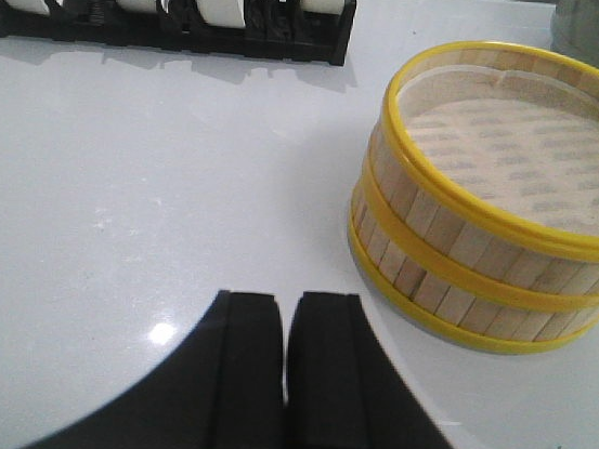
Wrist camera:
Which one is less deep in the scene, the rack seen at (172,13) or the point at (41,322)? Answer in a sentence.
Of the rack seen at (172,13) and the point at (41,322), the lower depth value goes to the point at (41,322).
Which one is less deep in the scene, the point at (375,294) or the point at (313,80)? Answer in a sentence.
Of the point at (375,294) and the point at (313,80), the lower depth value goes to the point at (375,294).
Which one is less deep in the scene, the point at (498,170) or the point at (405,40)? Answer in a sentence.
Of the point at (498,170) and the point at (405,40), the lower depth value goes to the point at (498,170).
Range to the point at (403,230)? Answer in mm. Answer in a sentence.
The camera is separated from the point at (403,230) by 369 mm.
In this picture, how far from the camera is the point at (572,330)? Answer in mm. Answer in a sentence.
The distance from the camera to the point at (572,330) is 389 mm.
